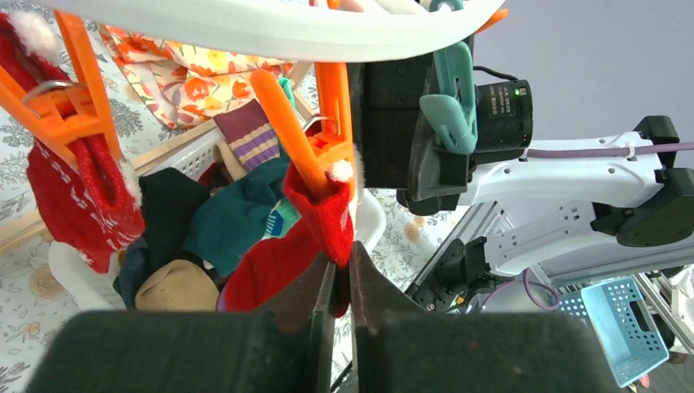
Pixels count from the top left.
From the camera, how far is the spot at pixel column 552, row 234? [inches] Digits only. 18.4
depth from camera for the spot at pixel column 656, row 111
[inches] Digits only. 24.3
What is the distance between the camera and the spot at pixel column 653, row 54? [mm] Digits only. 579
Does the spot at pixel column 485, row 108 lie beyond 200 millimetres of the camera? Yes.
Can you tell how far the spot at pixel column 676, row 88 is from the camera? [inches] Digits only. 22.8
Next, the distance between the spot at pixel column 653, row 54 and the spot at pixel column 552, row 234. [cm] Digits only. 38.8
